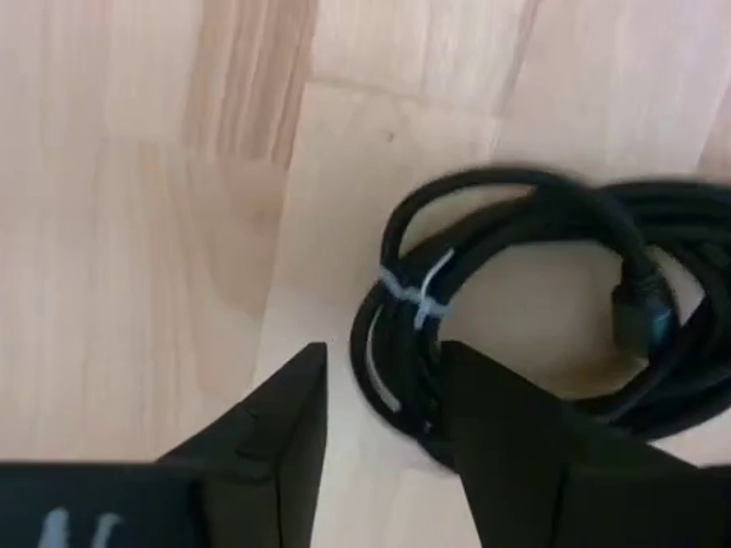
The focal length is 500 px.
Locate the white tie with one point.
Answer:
(411,293)

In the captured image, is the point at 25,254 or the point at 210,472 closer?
the point at 210,472

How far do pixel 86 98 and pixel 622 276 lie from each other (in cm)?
12.5

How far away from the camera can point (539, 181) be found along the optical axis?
106 mm

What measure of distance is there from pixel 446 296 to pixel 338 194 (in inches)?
1.33

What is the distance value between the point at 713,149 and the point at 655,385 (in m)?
0.054

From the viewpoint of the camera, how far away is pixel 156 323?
12.2cm

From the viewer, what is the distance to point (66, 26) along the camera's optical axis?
0.334 ft

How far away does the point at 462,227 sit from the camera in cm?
11.0

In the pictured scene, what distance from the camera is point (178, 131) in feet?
0.357

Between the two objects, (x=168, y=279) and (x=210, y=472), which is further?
(x=168, y=279)

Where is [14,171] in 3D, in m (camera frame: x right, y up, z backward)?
(-0.083, 0.024, -0.110)

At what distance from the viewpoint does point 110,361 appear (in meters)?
0.124

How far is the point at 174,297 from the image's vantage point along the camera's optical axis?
120 mm

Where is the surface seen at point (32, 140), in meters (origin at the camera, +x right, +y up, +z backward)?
(-0.077, 0.031, -0.108)

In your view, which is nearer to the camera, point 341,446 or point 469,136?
point 469,136

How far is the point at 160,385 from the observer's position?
0.127 metres

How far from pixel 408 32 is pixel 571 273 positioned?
0.065 metres
